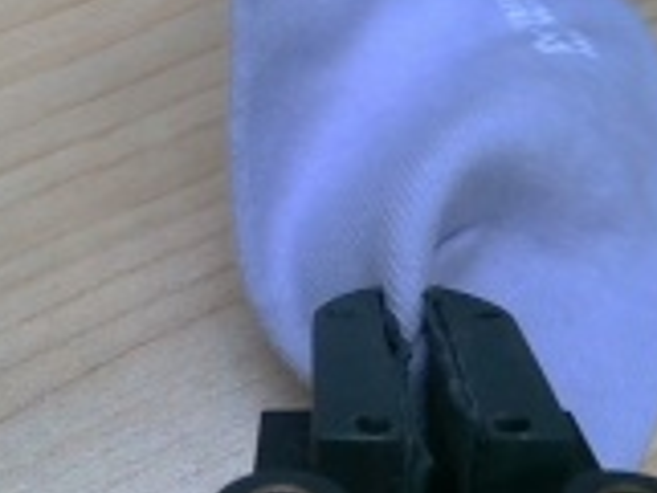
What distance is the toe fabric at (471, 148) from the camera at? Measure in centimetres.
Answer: 10.8 centimetres, roughly.
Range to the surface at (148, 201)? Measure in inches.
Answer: Approximately 5.4 inches.
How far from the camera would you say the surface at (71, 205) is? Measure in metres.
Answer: Approximately 0.136 metres.
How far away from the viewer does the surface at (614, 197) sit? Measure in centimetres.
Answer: 11.5 centimetres from the camera.
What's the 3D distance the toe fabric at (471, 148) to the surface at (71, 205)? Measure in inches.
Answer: The distance is about 2.5 inches.
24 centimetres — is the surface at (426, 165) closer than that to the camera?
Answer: Yes
